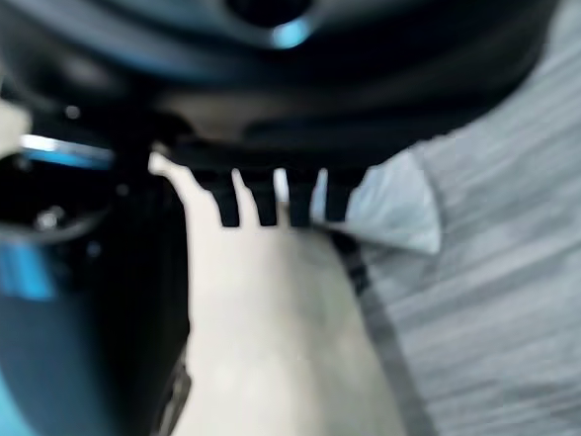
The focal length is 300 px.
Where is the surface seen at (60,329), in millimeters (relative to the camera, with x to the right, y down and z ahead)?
(-45, 22, 58)

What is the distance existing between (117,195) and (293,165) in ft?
0.141

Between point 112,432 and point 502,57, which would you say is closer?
point 502,57

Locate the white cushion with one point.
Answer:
(396, 209)

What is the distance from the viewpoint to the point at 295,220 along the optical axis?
0.482ft

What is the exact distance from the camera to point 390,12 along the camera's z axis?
4.1 centimetres

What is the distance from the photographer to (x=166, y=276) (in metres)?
0.074

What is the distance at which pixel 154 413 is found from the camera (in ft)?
0.268

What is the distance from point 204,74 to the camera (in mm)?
47

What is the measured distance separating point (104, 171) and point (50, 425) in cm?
6.2

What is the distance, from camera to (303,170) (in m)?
0.095

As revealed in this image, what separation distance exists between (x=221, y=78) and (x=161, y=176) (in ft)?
0.116

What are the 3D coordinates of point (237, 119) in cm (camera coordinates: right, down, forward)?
(-0.9, -1.8, 5.4)

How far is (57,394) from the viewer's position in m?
0.065

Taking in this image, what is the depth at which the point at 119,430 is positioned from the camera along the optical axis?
0.072 meters

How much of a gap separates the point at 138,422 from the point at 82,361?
0.027 metres

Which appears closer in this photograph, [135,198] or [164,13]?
[164,13]
